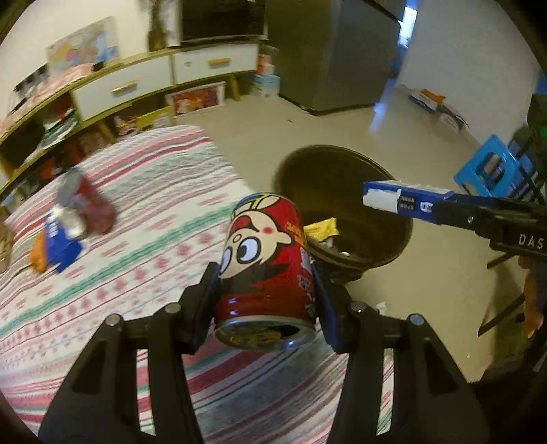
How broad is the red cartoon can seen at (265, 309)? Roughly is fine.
about 4 cm

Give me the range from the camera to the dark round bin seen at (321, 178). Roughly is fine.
about 44 cm

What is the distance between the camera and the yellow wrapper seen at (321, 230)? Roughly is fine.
about 52 cm

